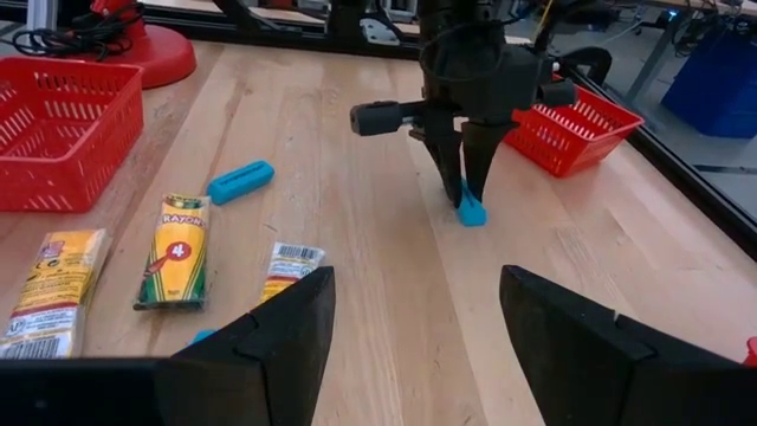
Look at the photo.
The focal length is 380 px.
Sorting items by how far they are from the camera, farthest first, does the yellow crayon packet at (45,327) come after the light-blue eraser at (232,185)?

yes

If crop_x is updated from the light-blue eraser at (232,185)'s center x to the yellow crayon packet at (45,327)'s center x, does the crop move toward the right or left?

left

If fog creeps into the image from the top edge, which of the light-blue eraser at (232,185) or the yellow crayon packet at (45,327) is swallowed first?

the light-blue eraser

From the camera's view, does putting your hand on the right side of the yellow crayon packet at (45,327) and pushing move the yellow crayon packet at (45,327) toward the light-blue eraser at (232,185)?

no

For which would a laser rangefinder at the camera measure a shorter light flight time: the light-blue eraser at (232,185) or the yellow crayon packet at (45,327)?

the yellow crayon packet

